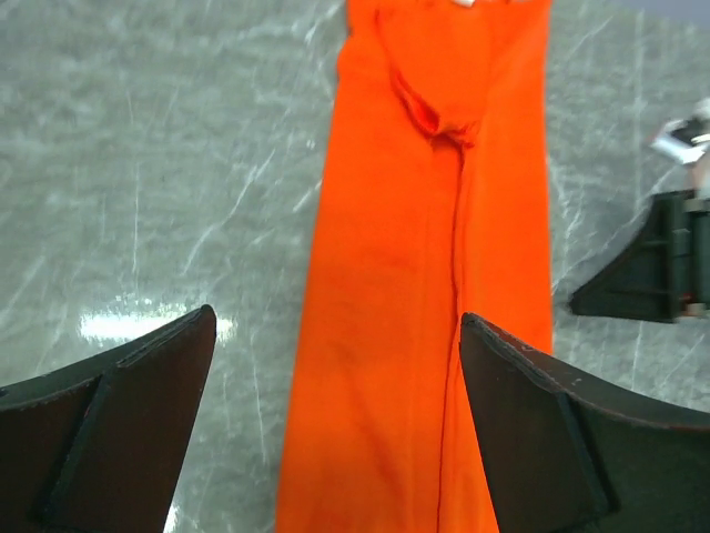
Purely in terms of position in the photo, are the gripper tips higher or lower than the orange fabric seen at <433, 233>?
lower
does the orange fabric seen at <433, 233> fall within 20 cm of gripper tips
no
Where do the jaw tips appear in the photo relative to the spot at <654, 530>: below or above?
above
